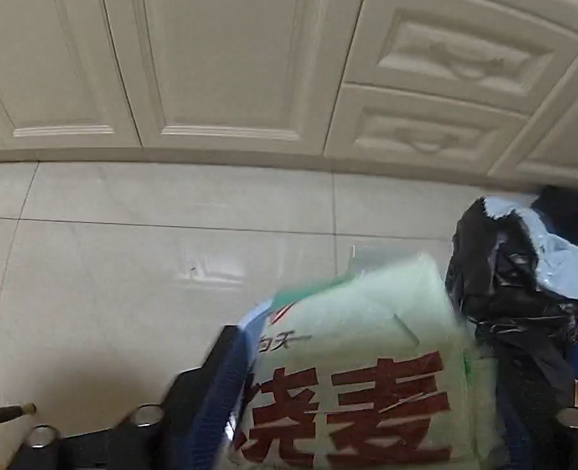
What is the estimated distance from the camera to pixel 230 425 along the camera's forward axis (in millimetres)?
96

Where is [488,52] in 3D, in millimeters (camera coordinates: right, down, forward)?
(329, -317, 596)

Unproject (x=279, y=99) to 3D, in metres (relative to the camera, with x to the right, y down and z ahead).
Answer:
(-0.023, -0.255, 0.753)

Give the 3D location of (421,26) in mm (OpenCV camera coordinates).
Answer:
(198, -334, 571)

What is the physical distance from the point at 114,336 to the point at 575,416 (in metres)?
0.83

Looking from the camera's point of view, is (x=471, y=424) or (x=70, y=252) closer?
(x=471, y=424)

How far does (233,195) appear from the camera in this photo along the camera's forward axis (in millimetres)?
915

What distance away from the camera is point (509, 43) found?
0.57 metres

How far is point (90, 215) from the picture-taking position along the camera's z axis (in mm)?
870

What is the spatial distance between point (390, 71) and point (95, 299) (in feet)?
2.38

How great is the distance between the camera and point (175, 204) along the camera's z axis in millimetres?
895

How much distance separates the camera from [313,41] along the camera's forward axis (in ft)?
2.04

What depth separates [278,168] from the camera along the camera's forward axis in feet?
3.12

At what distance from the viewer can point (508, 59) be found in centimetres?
60.2

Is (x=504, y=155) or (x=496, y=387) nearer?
(x=496, y=387)

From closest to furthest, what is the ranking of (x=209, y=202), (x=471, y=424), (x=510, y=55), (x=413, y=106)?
(x=471, y=424) < (x=510, y=55) < (x=413, y=106) < (x=209, y=202)

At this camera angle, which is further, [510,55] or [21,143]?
[21,143]

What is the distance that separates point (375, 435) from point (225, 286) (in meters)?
0.76

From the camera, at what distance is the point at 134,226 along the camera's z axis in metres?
0.87

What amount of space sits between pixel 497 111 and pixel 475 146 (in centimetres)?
12.2

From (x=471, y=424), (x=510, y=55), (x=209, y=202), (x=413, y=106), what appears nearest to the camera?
(x=471, y=424)

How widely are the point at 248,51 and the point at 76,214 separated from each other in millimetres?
542

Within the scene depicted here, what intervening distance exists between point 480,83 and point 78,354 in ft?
3.09
